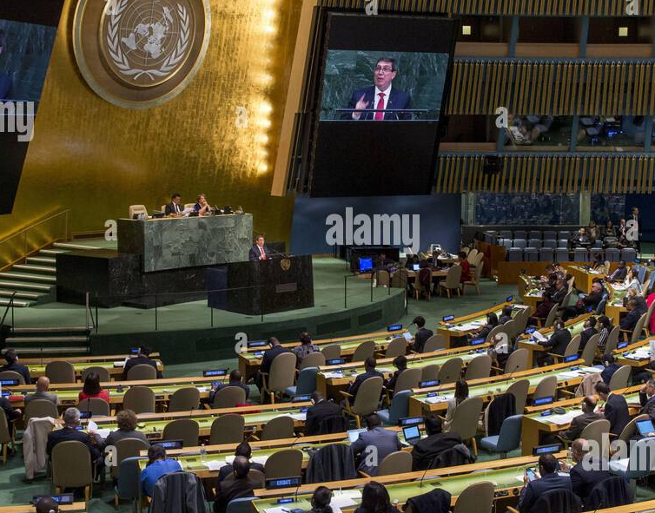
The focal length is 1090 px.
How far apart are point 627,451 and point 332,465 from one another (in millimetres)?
2793

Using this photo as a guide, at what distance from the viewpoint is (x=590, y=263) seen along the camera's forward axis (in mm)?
25655

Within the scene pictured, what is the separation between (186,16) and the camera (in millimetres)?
23436

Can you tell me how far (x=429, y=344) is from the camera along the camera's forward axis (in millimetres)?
16745

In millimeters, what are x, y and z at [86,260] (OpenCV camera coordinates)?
(-4328, 80, 19853)

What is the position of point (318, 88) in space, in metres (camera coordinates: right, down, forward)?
(-0.20, -3.69, 24.04)

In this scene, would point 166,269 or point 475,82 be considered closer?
point 166,269

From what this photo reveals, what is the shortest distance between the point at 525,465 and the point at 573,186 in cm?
1870

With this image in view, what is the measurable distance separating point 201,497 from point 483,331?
9.42 meters

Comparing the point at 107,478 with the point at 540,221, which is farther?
the point at 540,221

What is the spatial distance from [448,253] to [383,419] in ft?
51.0

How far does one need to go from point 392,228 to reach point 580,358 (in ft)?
41.5

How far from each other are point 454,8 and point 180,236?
9387 millimetres

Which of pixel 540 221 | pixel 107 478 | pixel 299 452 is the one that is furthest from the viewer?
pixel 540 221

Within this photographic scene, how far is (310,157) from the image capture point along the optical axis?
2443 cm

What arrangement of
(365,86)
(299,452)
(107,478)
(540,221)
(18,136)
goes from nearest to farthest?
1. (299,452)
2. (107,478)
3. (18,136)
4. (365,86)
5. (540,221)

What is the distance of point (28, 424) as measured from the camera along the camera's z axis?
38.7 feet

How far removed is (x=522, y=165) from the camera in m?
27.6

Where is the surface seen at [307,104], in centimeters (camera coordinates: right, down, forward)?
(-46, -343, 2478)

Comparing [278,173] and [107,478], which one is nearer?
[107,478]

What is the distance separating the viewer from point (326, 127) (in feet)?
78.9

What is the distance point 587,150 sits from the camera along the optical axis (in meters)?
27.6

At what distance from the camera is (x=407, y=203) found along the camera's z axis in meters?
28.4
